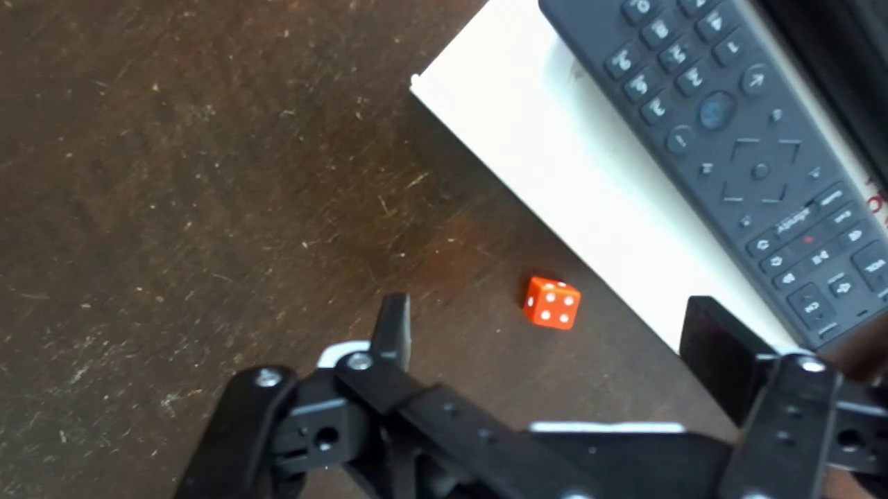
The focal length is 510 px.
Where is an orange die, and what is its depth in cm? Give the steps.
Location: (552, 302)
Edges: (524, 298), (577, 309)
Apparent span = sqrt((577 - 524)^2 + (309 - 298)^2) = 54 px
Real span ≈ 2.0 cm
Depth = focal length * real span / apparent span = 510 * 2.0 / 54 = 18.9 cm
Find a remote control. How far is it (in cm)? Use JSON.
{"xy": [735, 159], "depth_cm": 16.8}
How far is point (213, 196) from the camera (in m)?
0.179
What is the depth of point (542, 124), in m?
0.185
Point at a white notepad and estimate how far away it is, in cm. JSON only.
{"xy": [520, 139], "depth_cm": 18.6}
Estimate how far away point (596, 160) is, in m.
0.190
